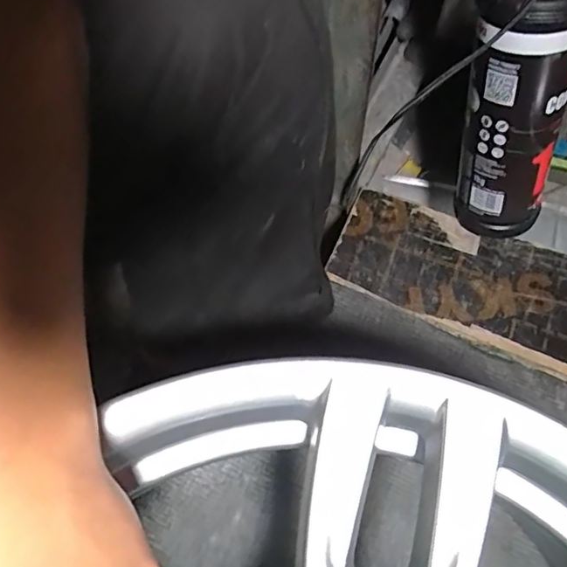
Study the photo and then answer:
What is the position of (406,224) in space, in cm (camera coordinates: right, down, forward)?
(12.3, -5.9, 54.4)

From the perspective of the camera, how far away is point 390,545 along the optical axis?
438 millimetres

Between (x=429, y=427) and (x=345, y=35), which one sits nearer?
(x=429, y=427)

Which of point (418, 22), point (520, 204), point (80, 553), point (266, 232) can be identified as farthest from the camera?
point (418, 22)

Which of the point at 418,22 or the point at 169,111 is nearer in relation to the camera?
the point at 169,111

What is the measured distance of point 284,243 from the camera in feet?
1.329

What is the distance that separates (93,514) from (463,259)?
0.417m

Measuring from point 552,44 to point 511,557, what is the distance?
39.5 centimetres

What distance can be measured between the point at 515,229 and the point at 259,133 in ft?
1.061

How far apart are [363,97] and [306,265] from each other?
0.132 metres

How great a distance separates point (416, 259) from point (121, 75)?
1.126 feet

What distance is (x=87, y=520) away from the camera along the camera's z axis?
0.210 metres

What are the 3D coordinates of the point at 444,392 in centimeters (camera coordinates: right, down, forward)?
(7.9, 5.3, 26.9)

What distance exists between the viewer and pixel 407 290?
523mm

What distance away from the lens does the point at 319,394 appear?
276 millimetres

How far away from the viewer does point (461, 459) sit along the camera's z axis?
265 mm

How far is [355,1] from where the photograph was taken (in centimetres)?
31.3

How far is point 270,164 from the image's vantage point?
32.4cm

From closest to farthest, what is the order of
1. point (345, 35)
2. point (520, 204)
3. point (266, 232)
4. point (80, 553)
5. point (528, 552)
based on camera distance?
1. point (80, 553)
2. point (345, 35)
3. point (266, 232)
4. point (528, 552)
5. point (520, 204)

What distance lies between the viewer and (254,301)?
1.448 ft

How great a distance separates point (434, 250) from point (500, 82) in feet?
0.573

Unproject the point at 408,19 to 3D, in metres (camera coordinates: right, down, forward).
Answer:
(0.150, -0.315, 0.644)

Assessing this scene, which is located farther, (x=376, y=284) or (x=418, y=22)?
(x=418, y=22)
